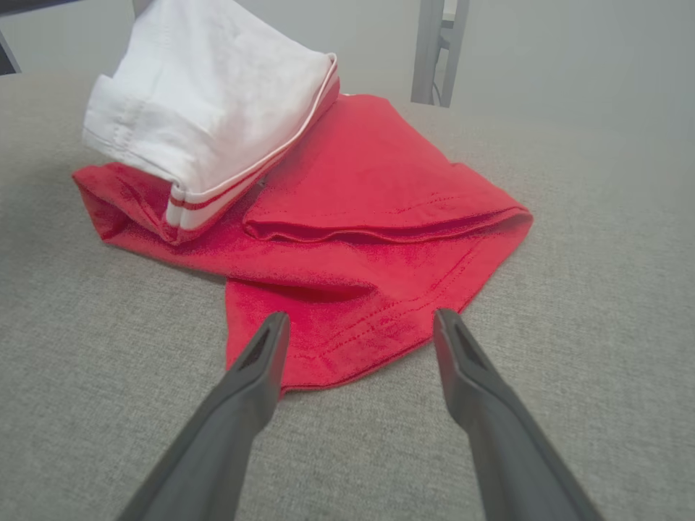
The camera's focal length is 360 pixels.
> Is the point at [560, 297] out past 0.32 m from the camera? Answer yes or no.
no
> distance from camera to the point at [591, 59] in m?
0.516 m
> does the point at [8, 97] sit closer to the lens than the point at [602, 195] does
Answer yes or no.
no
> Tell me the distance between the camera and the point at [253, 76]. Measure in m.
0.185 m
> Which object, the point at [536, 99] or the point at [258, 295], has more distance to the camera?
the point at [536, 99]
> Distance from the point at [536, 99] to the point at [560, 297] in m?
0.545 m
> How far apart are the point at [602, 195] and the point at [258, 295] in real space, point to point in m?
0.221 m
